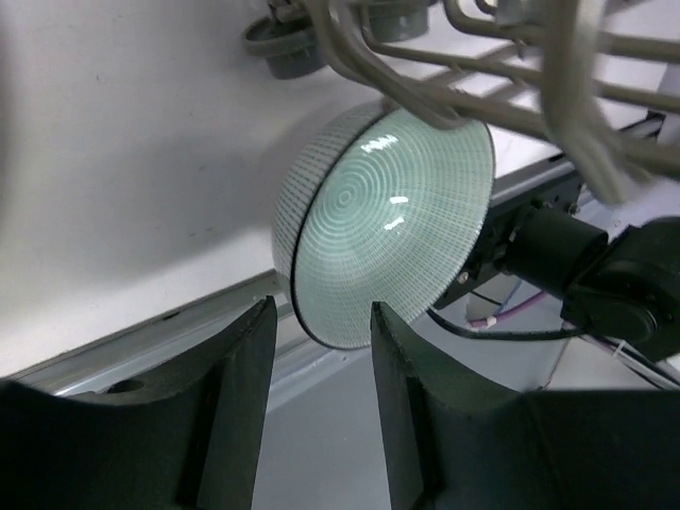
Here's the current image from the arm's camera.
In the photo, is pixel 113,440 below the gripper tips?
yes
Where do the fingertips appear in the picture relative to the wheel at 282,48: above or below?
below
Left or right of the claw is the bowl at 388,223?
right
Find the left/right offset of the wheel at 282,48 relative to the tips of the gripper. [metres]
0.013 meters to the left
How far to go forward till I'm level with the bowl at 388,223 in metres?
0.059 meters
